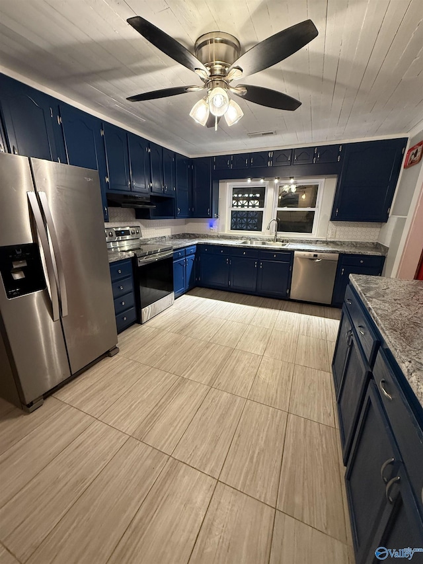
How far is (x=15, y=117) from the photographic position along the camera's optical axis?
1798mm

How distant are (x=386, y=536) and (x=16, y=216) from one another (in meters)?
2.31

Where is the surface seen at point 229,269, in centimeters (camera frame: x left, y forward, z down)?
(-32, 402, -23)

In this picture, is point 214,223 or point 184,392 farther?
point 214,223

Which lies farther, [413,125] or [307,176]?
[307,176]

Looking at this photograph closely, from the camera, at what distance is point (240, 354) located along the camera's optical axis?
7.72 ft

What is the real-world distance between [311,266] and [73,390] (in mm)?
3357

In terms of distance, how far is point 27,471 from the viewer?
128cm

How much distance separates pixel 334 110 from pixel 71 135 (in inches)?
107

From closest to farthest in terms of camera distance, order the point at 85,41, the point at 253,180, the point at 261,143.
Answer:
the point at 85,41
the point at 261,143
the point at 253,180

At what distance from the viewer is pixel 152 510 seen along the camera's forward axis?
3.70ft

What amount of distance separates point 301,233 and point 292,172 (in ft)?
3.47

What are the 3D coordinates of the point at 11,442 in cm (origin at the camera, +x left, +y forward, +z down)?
(131, 145, 105)

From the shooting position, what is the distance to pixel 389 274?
2854 mm

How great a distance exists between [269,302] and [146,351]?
220 cm

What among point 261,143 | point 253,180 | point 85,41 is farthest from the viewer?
point 253,180

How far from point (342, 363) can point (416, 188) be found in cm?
216

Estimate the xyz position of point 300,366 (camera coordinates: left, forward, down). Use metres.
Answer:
(-0.88, 2.18, 0.83)

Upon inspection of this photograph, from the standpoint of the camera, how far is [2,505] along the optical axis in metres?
1.13

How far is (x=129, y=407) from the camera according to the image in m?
1.71

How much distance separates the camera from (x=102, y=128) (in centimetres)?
253

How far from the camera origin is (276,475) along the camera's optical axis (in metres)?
1.28

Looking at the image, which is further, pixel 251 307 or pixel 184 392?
pixel 251 307
